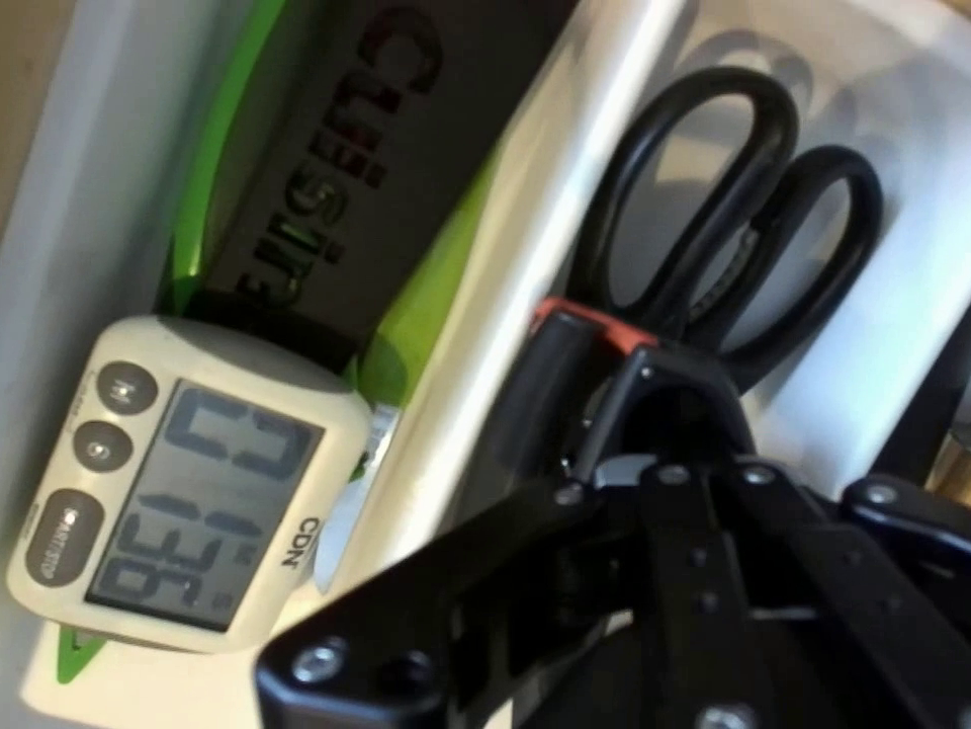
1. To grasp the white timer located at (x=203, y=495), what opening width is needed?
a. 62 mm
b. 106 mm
a.
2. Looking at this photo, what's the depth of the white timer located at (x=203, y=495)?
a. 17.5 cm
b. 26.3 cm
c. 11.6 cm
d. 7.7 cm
a.
